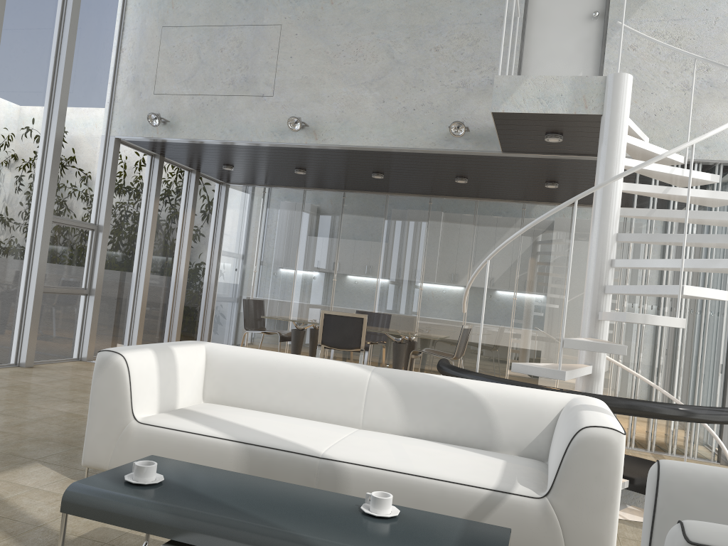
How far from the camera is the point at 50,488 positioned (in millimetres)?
3127

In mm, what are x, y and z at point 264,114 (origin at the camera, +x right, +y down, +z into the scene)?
(-1101, -1764, 6999)

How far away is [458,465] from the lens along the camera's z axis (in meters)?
2.93

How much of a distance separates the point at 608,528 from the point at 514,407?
0.90 meters

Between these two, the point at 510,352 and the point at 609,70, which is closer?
the point at 609,70

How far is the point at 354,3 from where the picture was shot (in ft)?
22.3

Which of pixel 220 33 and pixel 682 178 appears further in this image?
pixel 220 33

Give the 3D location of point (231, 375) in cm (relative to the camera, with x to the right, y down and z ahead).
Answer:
(-80, 62, 382)

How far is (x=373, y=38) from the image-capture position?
22.0 ft

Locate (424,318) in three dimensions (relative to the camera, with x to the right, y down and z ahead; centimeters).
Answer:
(87, 66, 911)

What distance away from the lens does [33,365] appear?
6.73 meters

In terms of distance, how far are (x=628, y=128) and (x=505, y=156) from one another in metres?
1.74

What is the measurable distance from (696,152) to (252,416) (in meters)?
4.69

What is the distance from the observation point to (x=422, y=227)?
921 centimetres

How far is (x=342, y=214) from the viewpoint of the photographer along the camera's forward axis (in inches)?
376

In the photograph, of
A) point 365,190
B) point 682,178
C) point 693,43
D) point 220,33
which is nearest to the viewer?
point 682,178

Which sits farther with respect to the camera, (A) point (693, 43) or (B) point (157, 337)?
(B) point (157, 337)

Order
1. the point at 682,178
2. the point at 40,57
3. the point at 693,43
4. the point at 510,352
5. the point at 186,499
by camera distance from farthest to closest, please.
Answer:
the point at 510,352, the point at 40,57, the point at 693,43, the point at 682,178, the point at 186,499

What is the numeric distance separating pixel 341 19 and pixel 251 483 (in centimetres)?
572

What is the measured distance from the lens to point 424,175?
7.83 meters

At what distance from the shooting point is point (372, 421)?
139 inches

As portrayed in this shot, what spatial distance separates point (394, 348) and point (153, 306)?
11.7 feet

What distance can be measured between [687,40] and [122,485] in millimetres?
6042
